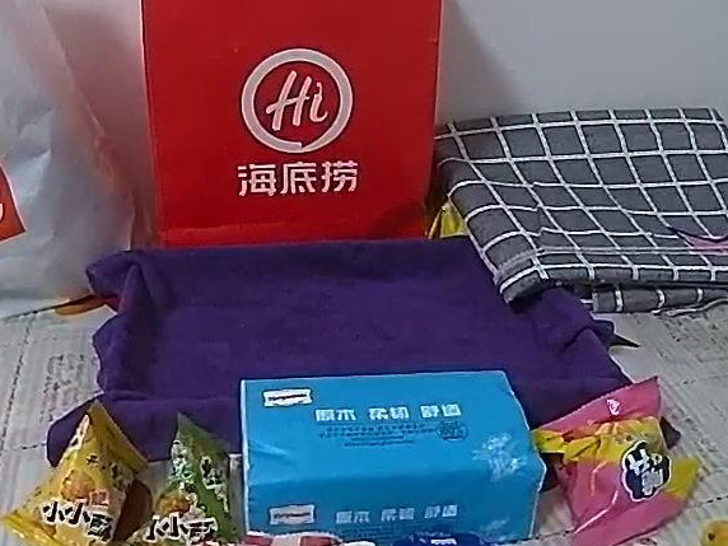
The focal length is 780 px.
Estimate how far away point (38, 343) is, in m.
0.556
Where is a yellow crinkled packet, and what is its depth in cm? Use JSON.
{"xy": [75, 495], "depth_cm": 38.5}
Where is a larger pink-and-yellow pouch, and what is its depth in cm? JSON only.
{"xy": [610, 475], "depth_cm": 40.4}
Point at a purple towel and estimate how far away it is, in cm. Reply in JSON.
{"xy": [320, 325], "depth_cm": 58.7}
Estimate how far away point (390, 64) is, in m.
0.564
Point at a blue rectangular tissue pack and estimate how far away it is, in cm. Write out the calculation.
Position in the image: (390, 455)
Edges: (241, 467), (540, 455)
Size in pixels = sqrt((540 - 241)^2 + (467 - 455)^2) = 299 px
True size: about 15.2 cm
Distance from the camera = focal length * true size / size in pixels = 780 * 15.2 / 299 = 39.7 cm
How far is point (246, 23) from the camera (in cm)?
52.3
